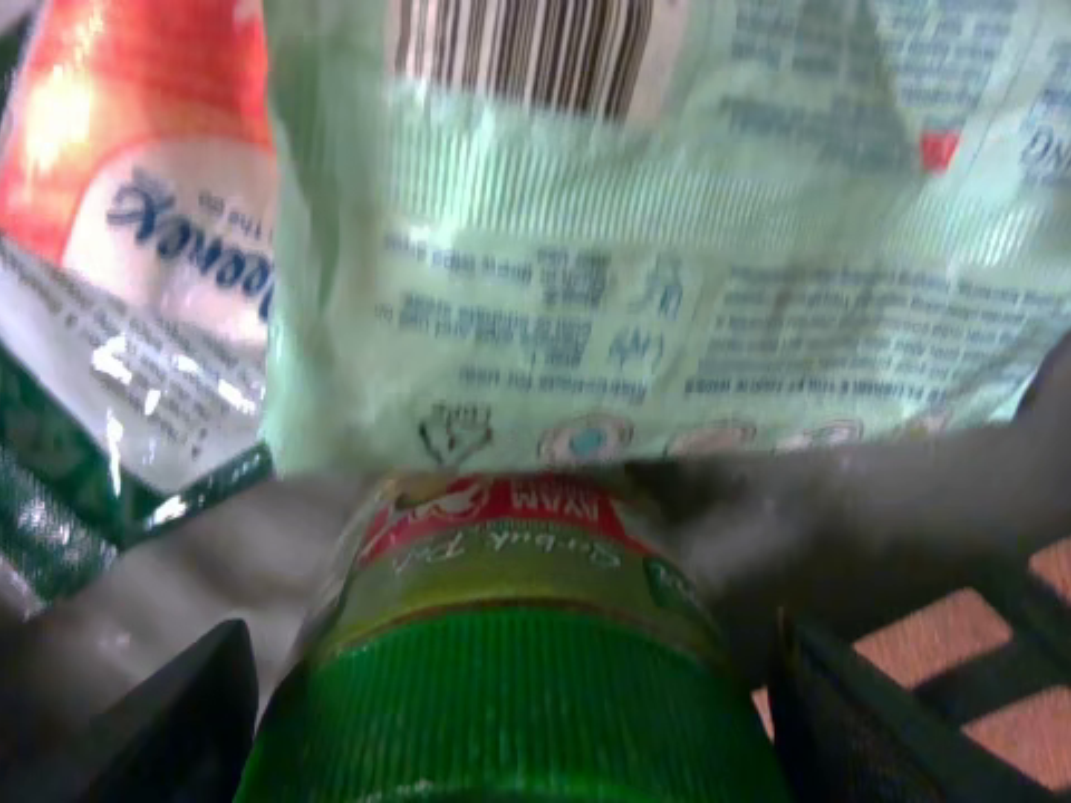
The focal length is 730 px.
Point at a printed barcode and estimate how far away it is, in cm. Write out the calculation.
Location: (550, 54)
Edge pixels: (391, 60), (643, 60)
Size in the image = 643 − 391 = 252 px
True size ≈ 2.4 cm
Distance = focal length × true size ÷ size in the image = 730 × 2.4 ÷ 252 = 7.0 cm
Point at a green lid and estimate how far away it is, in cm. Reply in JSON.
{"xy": [509, 703], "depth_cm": 6.5}
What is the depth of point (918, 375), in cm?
9.8
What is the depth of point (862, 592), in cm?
13.9
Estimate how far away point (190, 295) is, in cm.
9.6
